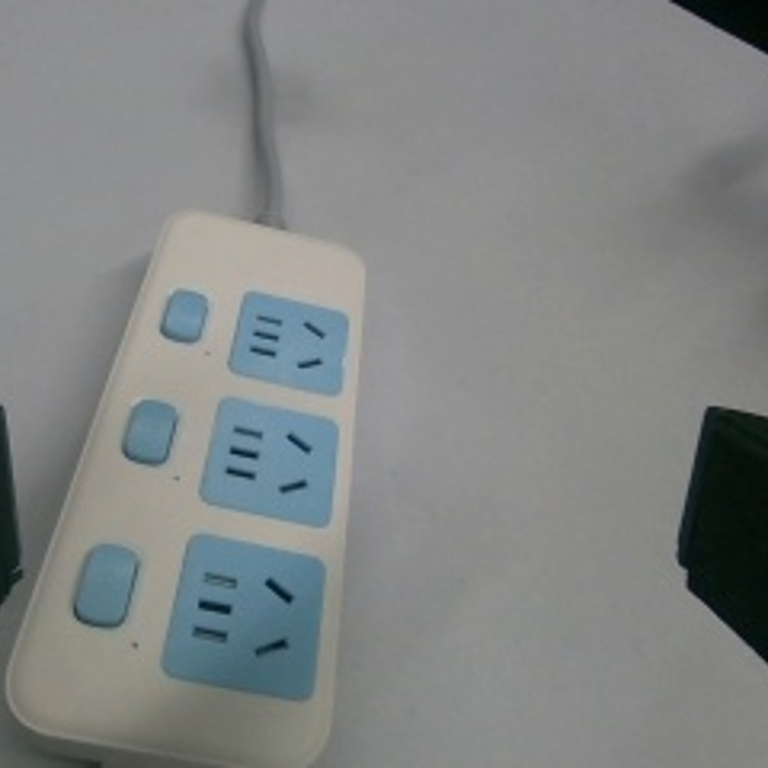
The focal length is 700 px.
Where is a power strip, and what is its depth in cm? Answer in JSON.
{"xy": [216, 494], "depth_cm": 18.1}
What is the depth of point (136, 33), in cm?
34.7
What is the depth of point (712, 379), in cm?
28.6
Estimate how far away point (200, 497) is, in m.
0.180
